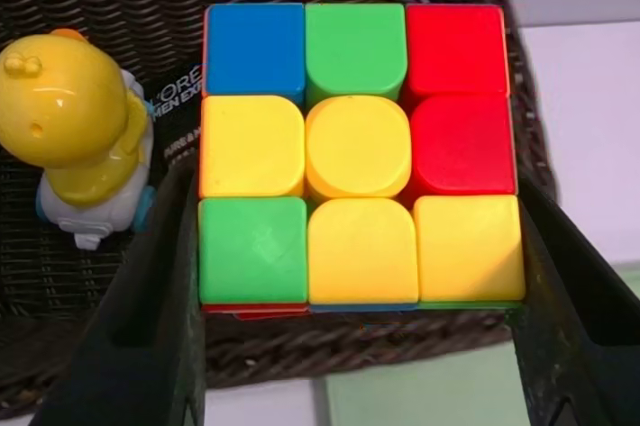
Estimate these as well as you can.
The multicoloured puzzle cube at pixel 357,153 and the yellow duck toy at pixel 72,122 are 14.1cm apart.
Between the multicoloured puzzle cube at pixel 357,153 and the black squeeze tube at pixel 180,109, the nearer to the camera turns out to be the multicoloured puzzle cube.
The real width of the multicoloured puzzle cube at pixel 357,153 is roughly 5.9cm.
